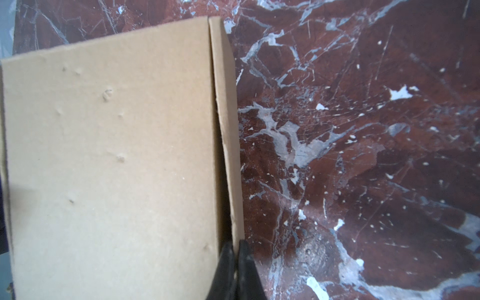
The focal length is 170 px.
The arm's lateral step to align the jaws with the cardboard box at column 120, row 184 is 65 millimetres to the left.
The forward offset of the cardboard box from the gripper's fingertips along the approach axis is 15 millimetres.
